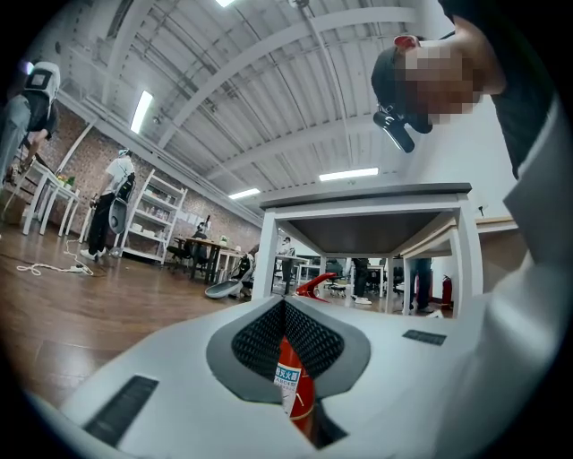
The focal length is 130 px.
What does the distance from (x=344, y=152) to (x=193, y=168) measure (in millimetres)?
4251

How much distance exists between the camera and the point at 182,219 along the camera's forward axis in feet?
10.97

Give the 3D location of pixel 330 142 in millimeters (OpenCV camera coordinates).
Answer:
(967, -1740, 2456)

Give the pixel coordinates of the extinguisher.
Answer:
[295,390]

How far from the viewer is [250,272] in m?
1.76

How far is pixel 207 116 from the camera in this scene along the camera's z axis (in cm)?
200.3

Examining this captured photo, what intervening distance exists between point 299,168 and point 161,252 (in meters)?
4.17

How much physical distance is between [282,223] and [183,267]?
3.05 m

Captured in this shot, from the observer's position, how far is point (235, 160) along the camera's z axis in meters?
3.00

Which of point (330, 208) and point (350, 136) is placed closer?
point (330, 208)

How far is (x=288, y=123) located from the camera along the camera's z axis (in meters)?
2.17

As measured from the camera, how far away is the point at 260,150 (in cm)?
264.7

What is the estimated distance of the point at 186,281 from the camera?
72.68 inches

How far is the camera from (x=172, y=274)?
6.616 ft

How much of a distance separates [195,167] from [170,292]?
3.78 m

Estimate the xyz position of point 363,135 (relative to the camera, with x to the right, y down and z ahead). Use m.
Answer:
(1.542, -1.783, 2.128)

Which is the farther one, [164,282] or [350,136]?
[350,136]

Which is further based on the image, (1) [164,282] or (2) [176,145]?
(2) [176,145]
